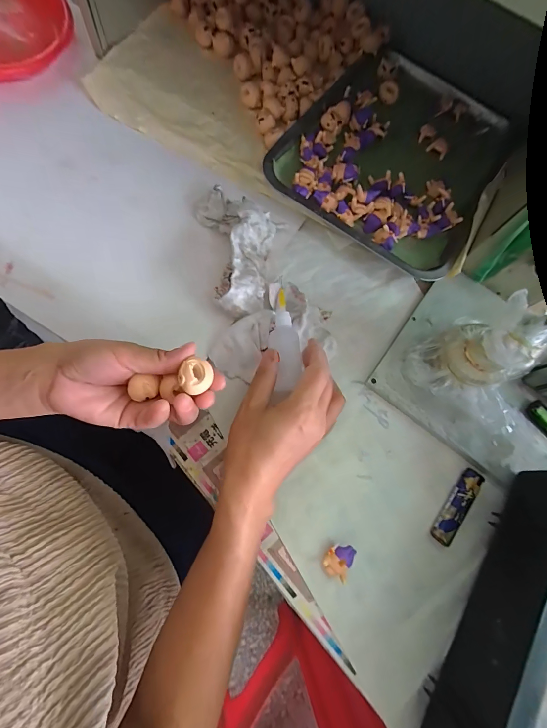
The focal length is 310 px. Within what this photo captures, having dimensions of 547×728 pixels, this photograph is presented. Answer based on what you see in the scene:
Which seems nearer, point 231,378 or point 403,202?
point 231,378

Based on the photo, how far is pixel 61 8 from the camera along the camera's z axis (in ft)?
1.484

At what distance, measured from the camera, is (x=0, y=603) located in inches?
7.54

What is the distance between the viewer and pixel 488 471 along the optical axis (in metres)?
0.331

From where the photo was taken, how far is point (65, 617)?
0.774ft

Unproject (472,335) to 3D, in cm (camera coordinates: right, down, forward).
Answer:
(20.1, -2.9, 31.8)

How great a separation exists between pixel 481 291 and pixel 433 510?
0.269 meters

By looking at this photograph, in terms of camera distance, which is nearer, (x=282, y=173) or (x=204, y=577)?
(x=204, y=577)

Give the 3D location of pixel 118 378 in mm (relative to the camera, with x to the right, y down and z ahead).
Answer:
(-123, 11, 248)

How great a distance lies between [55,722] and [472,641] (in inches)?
12.13

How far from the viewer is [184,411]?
24.0 cm

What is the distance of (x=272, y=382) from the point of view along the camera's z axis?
277 mm

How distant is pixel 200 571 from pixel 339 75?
63.8cm

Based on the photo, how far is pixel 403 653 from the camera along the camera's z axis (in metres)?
0.274

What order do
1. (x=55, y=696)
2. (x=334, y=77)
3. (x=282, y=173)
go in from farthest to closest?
(x=334, y=77) > (x=282, y=173) > (x=55, y=696)

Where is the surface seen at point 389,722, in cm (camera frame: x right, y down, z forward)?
(9.8, 30.3, 26.4)

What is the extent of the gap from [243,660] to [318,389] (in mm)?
945

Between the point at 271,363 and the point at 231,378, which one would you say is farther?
the point at 231,378

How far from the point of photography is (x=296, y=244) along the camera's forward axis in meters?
0.386

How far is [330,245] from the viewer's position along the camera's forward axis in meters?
0.395

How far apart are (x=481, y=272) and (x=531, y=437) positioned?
0.196 metres

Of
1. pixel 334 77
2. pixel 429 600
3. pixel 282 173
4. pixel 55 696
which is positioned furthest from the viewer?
pixel 334 77

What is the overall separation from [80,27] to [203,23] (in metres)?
0.223
